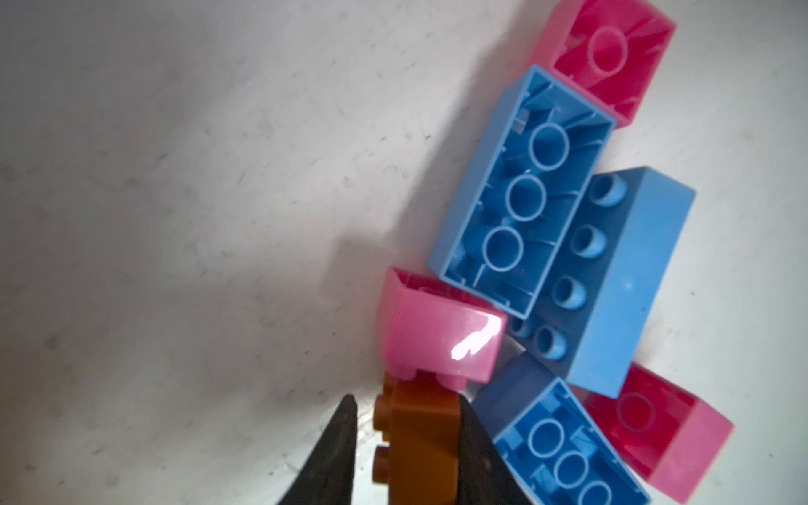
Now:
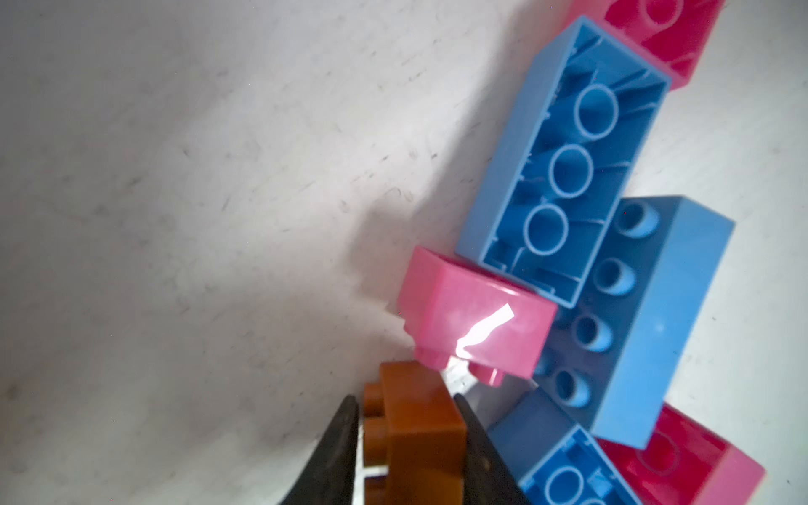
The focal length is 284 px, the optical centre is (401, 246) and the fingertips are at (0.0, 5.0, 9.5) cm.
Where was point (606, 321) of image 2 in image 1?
[581, 281]
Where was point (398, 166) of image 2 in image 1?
[395, 146]
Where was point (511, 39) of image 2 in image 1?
[498, 33]
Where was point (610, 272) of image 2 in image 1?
[584, 237]
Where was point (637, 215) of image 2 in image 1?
[607, 186]
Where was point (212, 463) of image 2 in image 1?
[226, 413]
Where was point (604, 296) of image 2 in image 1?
[579, 258]
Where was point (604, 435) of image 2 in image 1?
[579, 384]
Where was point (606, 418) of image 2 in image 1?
[580, 368]
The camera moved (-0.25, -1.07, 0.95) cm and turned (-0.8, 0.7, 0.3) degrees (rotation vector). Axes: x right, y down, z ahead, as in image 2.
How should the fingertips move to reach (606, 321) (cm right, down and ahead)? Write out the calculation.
In image 1: (581, 281)
Lens distortion: small
With the camera's turn undone = (581, 281) rotated by (0.8, -0.7, -0.3) degrees = (576, 276)
Parallax in y = 276 - 321 = -45 px
Pixels from centre = 276 - 246 = 30 px
Depth = (focal length * move down - pixels from centre * move ahead) / parallax = (284 * (-1.07) - 30 * 0.95) / (-45) = (-303.88 - 28.5) / (-45) = -332.38 / (-45) = 7.4 cm
Right of the camera ~ 5.3 cm
Down from the camera ~ 1.8 cm
From the fingertips = (right, down, depth) - fingertips = (5.3, 1.8, 7.4) - (0.0, 5.0, 9.5) = (5.3, -3.2, -2.1) cm
Between the fingers? no
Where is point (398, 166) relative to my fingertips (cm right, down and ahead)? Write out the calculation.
In image 1: (395, 146)
Lens distortion: small
With the camera's turn undone = (395, 146) rotated by (0.8, -0.7, -0.3) degrees = (391, 142)
Parallax in y = 142 - 166 = -24 px
Pixels from centre = 142 - 246 = -104 px
Depth = (focal length * move down - pixels from centre * move ahead) / parallax = (284 * (-1.07) - (-104) * 0.95) / (-24) = (-303.88 - (-98.8)) / (-24) = -205.08 / (-24) = 8.5 cm
Right of the camera = (x - centre x) * depth / focal length = (398 - 401) * 8.5 / 284 = -0.1 cm
Down from the camera = (y - centre y) * depth / focal length = (166 - 246) * 8.5 / 284 = -2.4 cm
From the fingertips = (right, down, depth) - fingertips = (-0.1, -2.4, 8.5) - (0.0, 5.0, 9.5) = (-0.1, -7.4, -1.0) cm
Between the fingers? no
